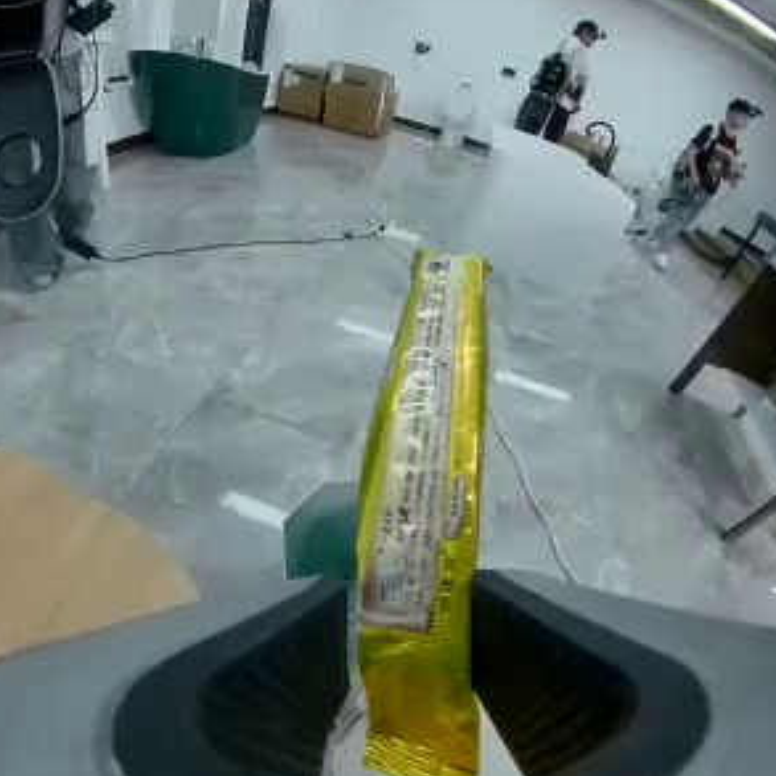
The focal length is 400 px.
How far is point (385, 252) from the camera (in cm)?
184.9
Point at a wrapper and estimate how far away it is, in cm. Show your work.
Position in the image: (427, 480)
Endpoints: (357, 523), (479, 526)
Span in the image = √((479 − 357)² + (526 − 523)²) = 122 px
True span ≈ 3.5 cm
Distance = focal length × true span ÷ span in the image = 400 × 3.5 ÷ 122 = 11.5 cm
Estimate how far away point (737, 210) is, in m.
4.473
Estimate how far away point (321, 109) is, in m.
3.650
